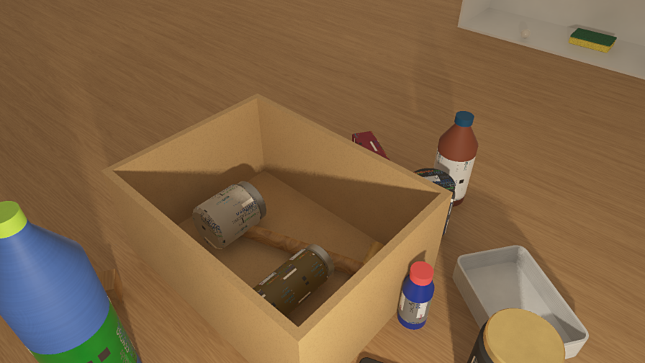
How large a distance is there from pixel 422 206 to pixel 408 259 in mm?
92

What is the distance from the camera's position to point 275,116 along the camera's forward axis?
0.801m

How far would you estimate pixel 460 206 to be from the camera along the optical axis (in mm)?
846

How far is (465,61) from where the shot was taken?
51.21 inches

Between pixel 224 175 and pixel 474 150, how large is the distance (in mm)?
445

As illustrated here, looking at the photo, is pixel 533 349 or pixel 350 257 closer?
pixel 533 349

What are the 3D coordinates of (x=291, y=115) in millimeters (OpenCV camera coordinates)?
(-52, -111, 769)

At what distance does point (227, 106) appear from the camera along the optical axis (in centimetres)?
111.6

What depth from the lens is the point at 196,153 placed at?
0.764 metres

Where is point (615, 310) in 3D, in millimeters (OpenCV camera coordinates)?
(435, 191, 676)

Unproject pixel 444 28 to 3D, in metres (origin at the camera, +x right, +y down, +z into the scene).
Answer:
(0.398, -0.499, 1.483)

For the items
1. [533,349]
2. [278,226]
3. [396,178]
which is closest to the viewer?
[533,349]

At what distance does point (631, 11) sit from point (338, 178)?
116.6 cm

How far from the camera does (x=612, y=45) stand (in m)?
1.345

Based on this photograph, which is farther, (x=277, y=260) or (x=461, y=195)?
(x=461, y=195)

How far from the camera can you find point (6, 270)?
15.72 inches

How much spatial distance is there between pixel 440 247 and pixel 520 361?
0.308m

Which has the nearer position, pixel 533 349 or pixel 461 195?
pixel 533 349

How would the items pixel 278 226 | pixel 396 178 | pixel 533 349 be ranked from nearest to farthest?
pixel 533 349 → pixel 396 178 → pixel 278 226

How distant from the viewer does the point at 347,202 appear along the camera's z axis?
780 mm

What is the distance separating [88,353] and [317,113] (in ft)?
2.427

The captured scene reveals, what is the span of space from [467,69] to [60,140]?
1040 millimetres

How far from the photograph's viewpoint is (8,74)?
1.241 m
